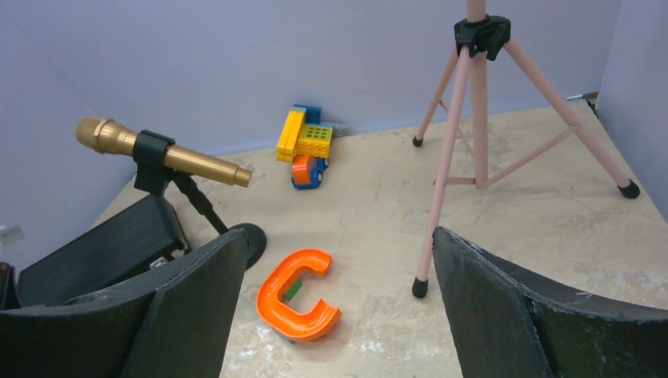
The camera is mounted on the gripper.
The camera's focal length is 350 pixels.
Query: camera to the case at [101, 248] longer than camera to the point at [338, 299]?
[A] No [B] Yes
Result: B
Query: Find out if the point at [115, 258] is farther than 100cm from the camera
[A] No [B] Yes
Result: A
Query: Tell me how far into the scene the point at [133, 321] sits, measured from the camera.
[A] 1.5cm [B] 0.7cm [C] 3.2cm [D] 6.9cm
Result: D
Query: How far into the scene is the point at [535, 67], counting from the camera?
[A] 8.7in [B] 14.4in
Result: B
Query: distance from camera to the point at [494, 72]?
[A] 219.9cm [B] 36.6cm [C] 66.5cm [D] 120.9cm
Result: C
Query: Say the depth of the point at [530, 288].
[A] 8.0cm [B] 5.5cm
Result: A
